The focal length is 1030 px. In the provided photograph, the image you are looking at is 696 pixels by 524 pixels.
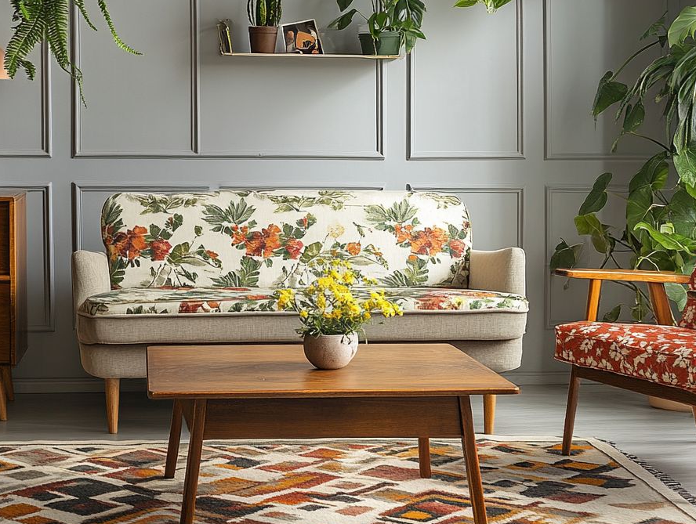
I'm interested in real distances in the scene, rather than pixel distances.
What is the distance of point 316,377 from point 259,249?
1.67 m

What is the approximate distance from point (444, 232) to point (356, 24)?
1.00m

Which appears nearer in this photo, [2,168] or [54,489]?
[54,489]

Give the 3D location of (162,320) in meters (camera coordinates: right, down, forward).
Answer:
(-0.64, 0.20, 3.56)

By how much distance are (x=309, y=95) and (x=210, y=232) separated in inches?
31.4

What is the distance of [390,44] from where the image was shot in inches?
170

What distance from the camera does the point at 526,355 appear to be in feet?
15.1

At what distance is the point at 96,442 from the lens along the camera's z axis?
3.41 meters

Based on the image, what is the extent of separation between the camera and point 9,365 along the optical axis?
3.79 metres

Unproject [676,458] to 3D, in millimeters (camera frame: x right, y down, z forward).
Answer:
(1041, 623, 3266)

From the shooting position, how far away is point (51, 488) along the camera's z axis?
2.84 meters

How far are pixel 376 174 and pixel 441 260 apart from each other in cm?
56

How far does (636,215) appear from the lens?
162 inches

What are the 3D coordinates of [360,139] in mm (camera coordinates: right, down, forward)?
(53, -534, 4504)

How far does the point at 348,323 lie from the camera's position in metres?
2.63

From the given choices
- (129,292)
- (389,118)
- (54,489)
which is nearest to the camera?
(54,489)

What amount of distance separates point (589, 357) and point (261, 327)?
44.7 inches

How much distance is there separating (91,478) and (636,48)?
3.06m

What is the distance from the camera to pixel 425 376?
2.52 meters

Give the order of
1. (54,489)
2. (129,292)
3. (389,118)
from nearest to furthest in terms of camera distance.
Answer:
1. (54,489)
2. (129,292)
3. (389,118)

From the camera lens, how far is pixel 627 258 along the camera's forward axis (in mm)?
4645

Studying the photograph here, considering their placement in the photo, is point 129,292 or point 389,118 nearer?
point 129,292

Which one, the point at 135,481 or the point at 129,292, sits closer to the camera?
the point at 135,481
